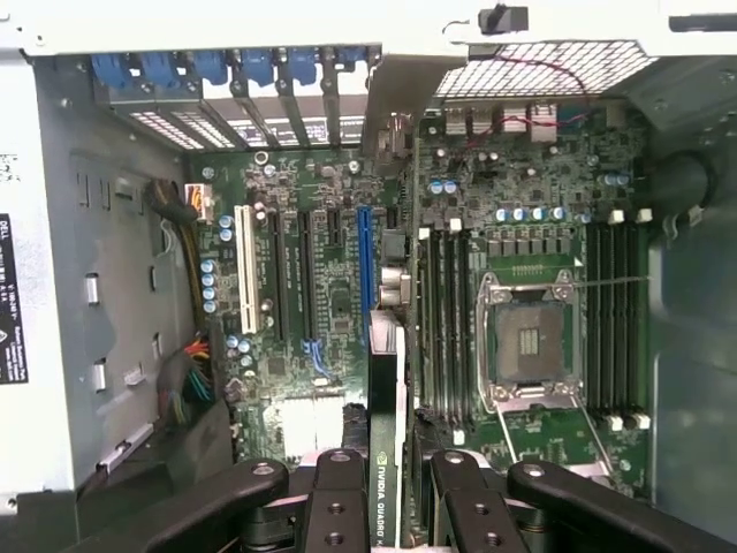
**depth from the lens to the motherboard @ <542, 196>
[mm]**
The camera is 322 millimeters from the motherboard @ <542, 196>.

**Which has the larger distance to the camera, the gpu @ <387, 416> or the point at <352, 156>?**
The point at <352, 156>, by depth.

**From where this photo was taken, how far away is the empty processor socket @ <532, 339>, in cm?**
About 32.9 centimeters from the camera.

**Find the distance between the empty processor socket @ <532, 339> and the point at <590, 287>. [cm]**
Straight line: 5.5 centimeters.

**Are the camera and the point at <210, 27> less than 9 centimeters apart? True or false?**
false

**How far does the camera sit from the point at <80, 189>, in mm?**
The point at <80, 189> sits about 190 millimeters away.

